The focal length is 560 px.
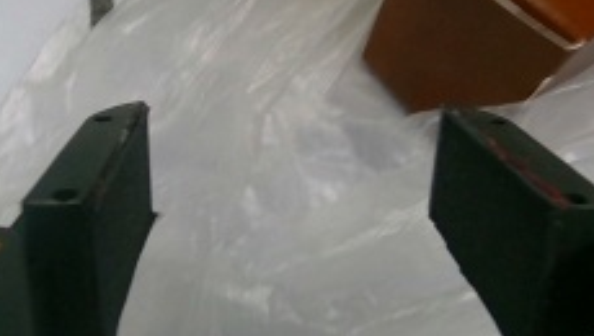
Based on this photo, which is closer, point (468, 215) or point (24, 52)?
point (468, 215)

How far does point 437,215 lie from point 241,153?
0.230 feet

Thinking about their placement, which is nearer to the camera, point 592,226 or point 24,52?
point 592,226

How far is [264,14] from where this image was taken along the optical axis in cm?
18.4

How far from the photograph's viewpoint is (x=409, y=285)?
14.5 cm

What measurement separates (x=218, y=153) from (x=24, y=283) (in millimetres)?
101

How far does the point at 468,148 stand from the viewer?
9.0 cm

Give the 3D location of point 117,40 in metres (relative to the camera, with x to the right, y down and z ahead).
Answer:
(-0.058, -0.041, 0.172)

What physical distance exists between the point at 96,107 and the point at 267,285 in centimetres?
7.2

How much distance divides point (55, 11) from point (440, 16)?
121mm

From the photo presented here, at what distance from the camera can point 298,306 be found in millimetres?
141

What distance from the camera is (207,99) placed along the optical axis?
16.5 centimetres

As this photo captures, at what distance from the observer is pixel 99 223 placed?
0.07 meters

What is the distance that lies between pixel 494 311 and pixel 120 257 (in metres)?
0.05

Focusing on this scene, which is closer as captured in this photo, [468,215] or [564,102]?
[468,215]

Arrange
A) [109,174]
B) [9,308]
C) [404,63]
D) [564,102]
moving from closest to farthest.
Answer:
1. [9,308]
2. [109,174]
3. [404,63]
4. [564,102]

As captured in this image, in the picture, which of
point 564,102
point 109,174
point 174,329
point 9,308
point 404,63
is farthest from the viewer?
point 564,102

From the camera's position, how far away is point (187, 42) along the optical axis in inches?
6.85

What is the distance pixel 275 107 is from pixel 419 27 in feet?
0.16

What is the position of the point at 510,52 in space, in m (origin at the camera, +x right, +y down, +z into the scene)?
(0.047, -0.026, 0.128)

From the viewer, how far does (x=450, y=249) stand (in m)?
0.10

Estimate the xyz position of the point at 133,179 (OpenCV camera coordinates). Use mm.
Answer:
(-26, 2, 87)

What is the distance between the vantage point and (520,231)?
0.257 feet
